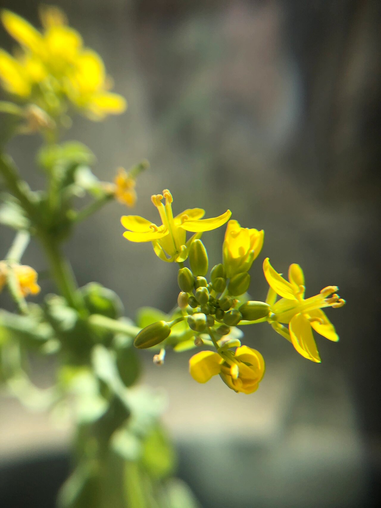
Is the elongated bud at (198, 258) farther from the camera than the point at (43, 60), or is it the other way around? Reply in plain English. I think the point at (43, 60).
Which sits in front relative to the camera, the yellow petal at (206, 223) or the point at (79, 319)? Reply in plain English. Looks like the yellow petal at (206, 223).
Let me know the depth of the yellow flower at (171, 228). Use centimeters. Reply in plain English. 6.6 centimeters from the camera.
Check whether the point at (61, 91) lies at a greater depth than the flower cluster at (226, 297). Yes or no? yes
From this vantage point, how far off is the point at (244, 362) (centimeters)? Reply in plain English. Maybe 6.0 centimeters.
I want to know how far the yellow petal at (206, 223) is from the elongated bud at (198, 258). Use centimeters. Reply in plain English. Best guess: 0.5 centimeters.
